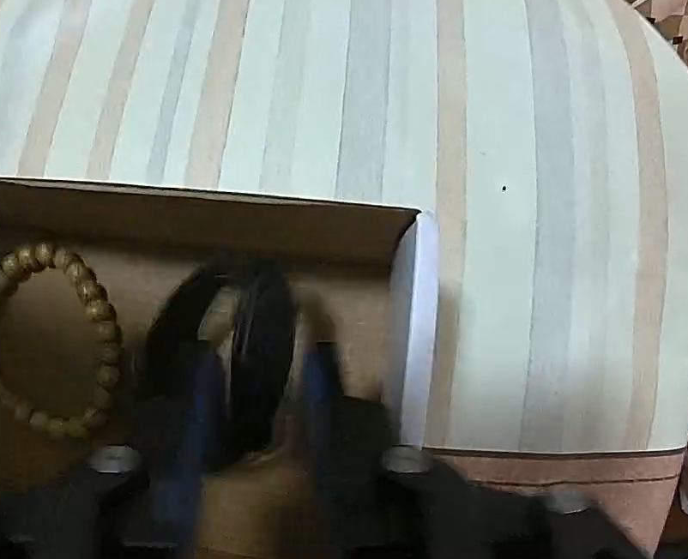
How far from the camera would you say the counter at (262, 53) is? Use mm. Format: JSON

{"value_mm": 207}

When you look at this picture and think about how far things are from the camera, which would you say is nearer, the point at (657, 411) or the point at (208, 29)? Format: JSON

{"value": "point at (657, 411)"}

how far apart the counter at (262, 53) and the point at (564, 380)
Use mm. Format: JSON

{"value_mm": 178}

